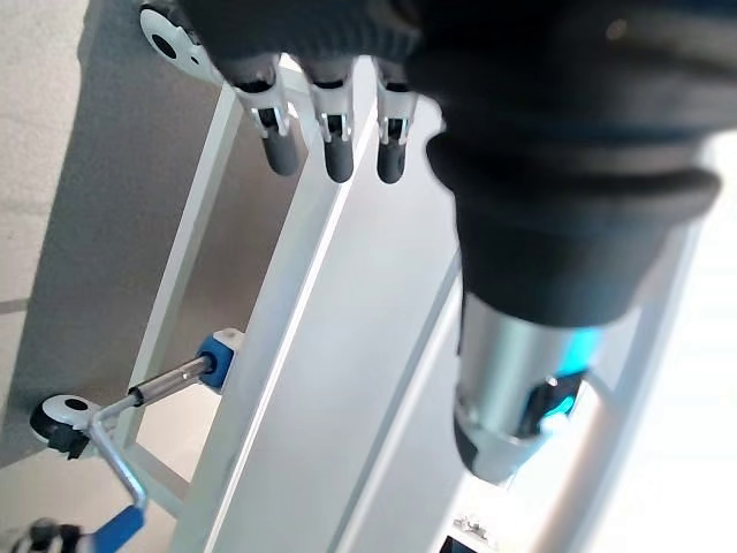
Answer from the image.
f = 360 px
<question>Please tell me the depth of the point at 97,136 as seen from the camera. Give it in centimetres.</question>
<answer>57 cm</answer>
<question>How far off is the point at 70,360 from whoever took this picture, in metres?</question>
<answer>0.66 m</answer>
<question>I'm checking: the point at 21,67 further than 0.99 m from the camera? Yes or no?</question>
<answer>no</answer>
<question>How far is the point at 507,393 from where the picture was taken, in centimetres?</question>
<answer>8 cm</answer>
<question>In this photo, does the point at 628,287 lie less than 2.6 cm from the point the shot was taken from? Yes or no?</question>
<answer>no</answer>
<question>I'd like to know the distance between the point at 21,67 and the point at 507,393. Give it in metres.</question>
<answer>0.70 m</answer>
